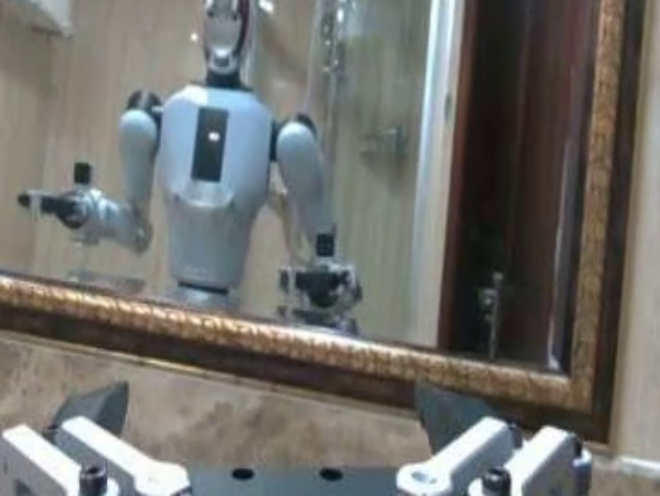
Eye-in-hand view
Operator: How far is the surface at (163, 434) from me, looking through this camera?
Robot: Somewhere near 2.1 feet.
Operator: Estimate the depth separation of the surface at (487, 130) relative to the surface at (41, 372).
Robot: The surface at (487, 130) sits 3.7 feet further back.
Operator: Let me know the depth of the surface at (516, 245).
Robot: About 5.3 feet from the camera.
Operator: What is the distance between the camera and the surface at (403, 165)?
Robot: 8.8 feet, roughly.
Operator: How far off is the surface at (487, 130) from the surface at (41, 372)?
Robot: Around 4.6 feet, point to point.
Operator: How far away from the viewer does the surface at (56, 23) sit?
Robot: About 8.5 feet from the camera.
